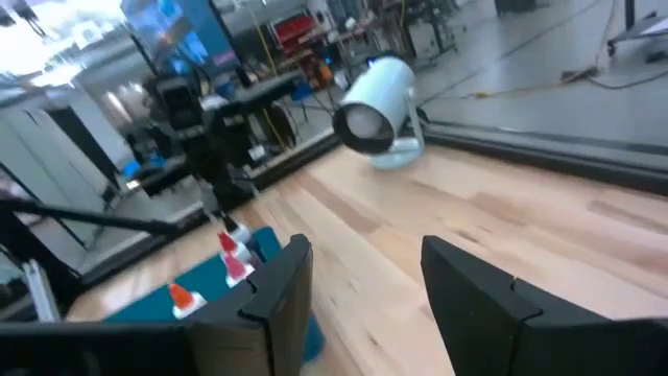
Q1. nearer the camera? the spot at column 633, row 89 or the spot at column 16, row 164
Tell me briefly.
A1. Looks like the spot at column 633, row 89.

Q2. Roughly how far is the spot at column 33, row 127 from the spot at column 633, row 89 in the actual scene? Tell me briefly.
A2. About 5.67 metres.

Q3. Now find how far the spot at column 596, row 29 is from the spot at column 626, row 117. Tell me briefly.
A3. Looks like 1.49 metres.

Q4. The spot at column 508, row 111 closer than the spot at column 436, row 201?
A4. no

Q5. From this vantage point, how far off is the spot at column 33, row 127? Answer in a sentence.
A5. I'd say 3.84 metres.

Q6. At what distance from the camera does the spot at column 596, row 29 appear? Tell me briefly.
A6. Estimated at 2.96 metres.

Q7. What depth does the camera see the spot at column 626, row 117 at? Answer in a sentence.
A7. Its depth is about 2.00 metres.

